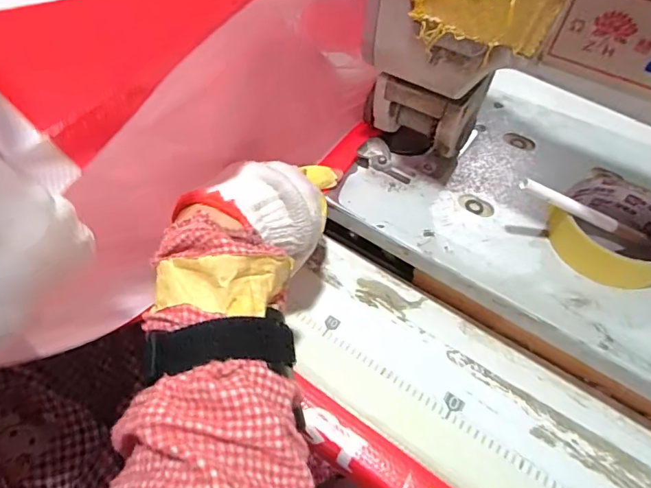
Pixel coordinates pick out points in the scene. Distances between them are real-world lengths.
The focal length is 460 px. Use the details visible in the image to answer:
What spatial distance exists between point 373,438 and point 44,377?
286 mm

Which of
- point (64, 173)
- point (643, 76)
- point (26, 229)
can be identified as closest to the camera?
point (26, 229)

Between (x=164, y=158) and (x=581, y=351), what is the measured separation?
0.327 metres

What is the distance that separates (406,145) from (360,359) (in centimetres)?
19.2

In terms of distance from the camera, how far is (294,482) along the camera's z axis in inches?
7.89

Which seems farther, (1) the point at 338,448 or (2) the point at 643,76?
(1) the point at 338,448

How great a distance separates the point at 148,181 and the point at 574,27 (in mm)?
298

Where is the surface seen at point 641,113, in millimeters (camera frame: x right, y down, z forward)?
(172, -73, 260)

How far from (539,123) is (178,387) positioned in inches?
15.83

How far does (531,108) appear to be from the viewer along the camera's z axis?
45.8 cm

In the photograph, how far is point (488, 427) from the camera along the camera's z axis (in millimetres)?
329

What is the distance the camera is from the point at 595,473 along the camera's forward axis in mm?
319

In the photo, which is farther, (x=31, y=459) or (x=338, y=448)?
(x=31, y=459)

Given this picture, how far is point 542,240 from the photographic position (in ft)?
1.179

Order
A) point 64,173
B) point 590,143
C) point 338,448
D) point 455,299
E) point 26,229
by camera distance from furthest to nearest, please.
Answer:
point 590,143, point 455,299, point 338,448, point 64,173, point 26,229

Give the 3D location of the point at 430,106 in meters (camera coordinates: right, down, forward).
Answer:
(0.079, -0.104, 0.345)

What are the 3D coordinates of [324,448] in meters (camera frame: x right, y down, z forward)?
(-0.002, 0.134, 0.314)

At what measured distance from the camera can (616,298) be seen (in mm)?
332

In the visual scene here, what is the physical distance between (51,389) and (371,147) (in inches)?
13.80

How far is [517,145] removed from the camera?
0.429m

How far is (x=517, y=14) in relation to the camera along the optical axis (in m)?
0.256

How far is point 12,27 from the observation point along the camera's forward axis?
0.841 ft

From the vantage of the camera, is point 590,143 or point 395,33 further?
point 590,143
